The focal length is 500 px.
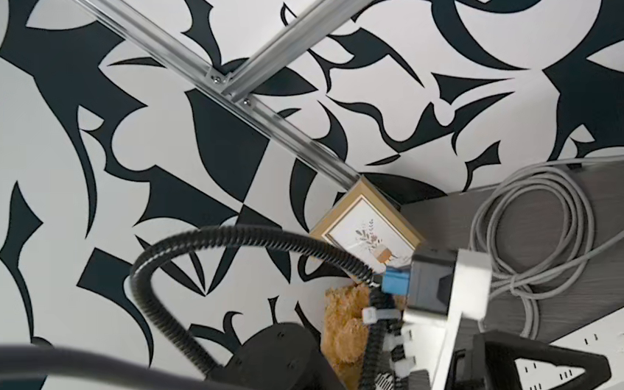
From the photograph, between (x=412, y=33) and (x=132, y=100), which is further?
(x=132, y=100)

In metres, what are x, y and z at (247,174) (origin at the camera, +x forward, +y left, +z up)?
(0.911, 0.105, 0.033)

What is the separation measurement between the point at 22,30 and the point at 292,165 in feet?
1.412

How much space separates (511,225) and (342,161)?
370 millimetres

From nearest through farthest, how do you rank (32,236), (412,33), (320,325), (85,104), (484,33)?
(484,33) → (412,33) → (32,236) → (85,104) → (320,325)

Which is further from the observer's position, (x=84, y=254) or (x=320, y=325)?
(x=320, y=325)

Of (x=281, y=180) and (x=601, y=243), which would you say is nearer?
(x=601, y=243)

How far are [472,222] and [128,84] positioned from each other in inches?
22.87

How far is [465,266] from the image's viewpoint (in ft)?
0.806

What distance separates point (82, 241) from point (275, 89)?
0.356 meters

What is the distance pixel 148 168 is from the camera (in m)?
0.827

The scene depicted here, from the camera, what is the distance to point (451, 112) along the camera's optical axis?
726 mm

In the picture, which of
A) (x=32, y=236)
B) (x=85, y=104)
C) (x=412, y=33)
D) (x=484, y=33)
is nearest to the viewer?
(x=484, y=33)

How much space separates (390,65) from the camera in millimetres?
693

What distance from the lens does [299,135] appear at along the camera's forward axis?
94.7 cm

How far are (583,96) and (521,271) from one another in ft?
0.804

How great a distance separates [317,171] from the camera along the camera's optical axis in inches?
38.84

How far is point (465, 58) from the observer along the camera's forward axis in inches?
24.49

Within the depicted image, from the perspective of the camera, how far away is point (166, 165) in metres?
0.841

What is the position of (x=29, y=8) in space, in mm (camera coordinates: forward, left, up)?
(777, 378, 238)

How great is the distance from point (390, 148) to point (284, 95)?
0.657 feet

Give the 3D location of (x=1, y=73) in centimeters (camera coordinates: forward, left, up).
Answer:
(74.9, 39.8, 14.8)

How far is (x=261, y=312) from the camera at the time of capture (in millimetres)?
888
